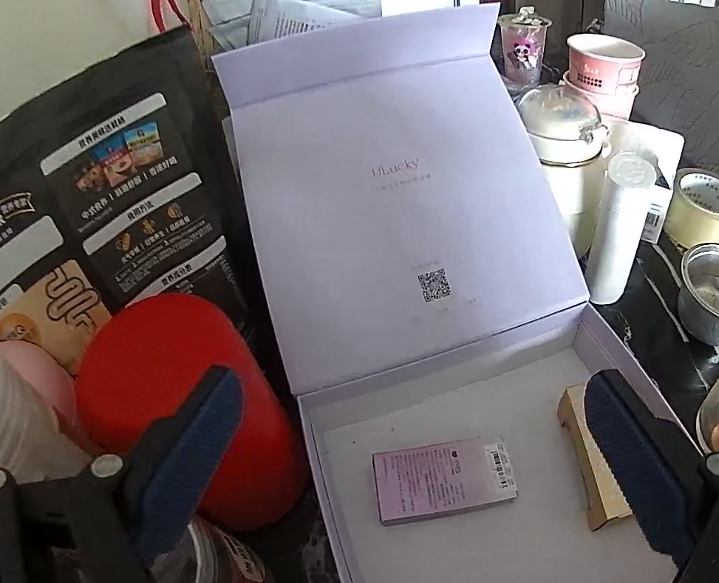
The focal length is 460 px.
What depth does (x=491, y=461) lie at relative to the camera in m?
0.278

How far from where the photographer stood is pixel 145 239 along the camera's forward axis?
263 mm

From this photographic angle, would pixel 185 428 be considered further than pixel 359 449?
No

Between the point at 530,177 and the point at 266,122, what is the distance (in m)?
0.207

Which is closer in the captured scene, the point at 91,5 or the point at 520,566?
the point at 520,566

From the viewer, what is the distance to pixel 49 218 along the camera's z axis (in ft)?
0.723

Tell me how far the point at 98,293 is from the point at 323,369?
15.4 cm

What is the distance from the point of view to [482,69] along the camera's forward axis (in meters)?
0.335

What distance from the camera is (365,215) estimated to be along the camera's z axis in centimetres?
31.3

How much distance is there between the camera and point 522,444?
297 millimetres

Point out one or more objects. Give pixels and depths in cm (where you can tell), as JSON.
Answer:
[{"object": "red canister", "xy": [170, 402]}, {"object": "gold rectangular box", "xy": [599, 491], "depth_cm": 22.8}, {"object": "small pink box", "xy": [445, 481], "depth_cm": 27.5}]

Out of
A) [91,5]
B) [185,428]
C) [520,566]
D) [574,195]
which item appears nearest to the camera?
[185,428]

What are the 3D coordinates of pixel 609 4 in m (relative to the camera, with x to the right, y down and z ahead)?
(0.454, -0.526, 0.620)

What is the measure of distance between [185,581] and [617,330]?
0.368 meters

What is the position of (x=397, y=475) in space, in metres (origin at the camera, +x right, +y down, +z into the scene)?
(0.023, 0.123, 0.285)

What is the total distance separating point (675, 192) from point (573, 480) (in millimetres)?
324

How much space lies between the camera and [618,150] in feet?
1.287

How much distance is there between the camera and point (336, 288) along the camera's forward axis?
12.01 inches
